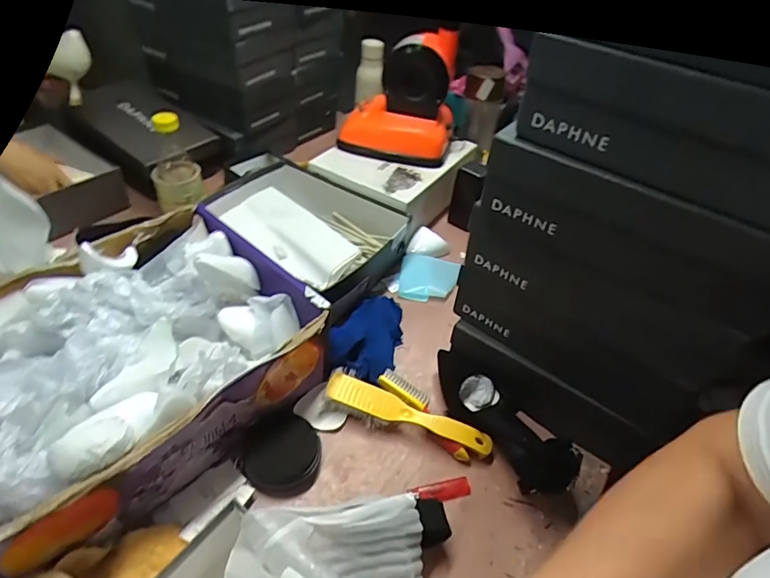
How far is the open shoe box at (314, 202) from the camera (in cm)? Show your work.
Opposite edges: (247, 175), (383, 277)
Actual size across the view ~ 31.5 cm
Apparent size = sqrt((383 - 247)**2 + (277 - 175)**2) = 170 px
Focal length ~ 480 px
Distance = focal length * actual size / apparent size = 480 * 31.5 / 170 = 88.9 cm
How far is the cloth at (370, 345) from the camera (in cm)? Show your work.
Opposite edges: (372, 297), (372, 384)
Actual size across the view ~ 13.3 cm
Apparent size = 384 - 297 = 87 px
Distance = focal length * actual size / apparent size = 480 * 13.3 / 87 = 73.4 cm
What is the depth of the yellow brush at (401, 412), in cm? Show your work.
Opposite edges: (328, 380), (490, 455)
Actual size across the view ~ 23.5 cm
Apparent size = sqrt((490 - 328)**2 + (455 - 380)**2) = 179 px
Distance = focal length * actual size / apparent size = 480 * 23.5 / 179 = 63.0 cm
